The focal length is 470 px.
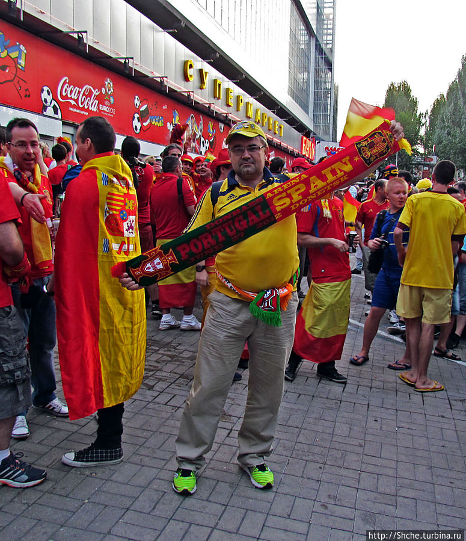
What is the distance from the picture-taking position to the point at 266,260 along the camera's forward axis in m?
2.72

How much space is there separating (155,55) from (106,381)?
16.4 m

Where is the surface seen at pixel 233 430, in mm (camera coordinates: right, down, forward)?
(5, 1212, 3561)

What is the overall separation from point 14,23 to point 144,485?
11069 mm

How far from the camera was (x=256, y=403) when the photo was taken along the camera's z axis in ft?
9.66

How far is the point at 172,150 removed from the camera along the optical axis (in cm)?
660

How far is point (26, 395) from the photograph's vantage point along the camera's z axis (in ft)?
9.24

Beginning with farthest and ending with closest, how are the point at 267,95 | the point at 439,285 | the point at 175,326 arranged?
the point at 267,95
the point at 175,326
the point at 439,285

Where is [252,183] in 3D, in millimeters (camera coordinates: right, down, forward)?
(122, -534, 2896)

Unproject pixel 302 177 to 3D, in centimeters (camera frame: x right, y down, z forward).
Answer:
(39, -52, 263)

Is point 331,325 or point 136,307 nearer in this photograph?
point 136,307

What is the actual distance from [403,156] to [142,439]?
51.9 metres

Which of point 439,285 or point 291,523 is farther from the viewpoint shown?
point 439,285

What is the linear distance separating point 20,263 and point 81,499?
139 cm

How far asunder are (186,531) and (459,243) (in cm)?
372

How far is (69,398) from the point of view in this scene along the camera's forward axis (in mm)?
2746

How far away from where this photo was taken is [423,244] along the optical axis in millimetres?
4535

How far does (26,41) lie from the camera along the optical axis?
35.5ft

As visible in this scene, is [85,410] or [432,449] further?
[432,449]

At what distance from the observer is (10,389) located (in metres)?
2.73

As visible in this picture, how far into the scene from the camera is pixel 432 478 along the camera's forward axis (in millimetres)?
3033

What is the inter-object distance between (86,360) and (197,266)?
0.92 m

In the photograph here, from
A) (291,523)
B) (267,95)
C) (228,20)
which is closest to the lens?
(291,523)
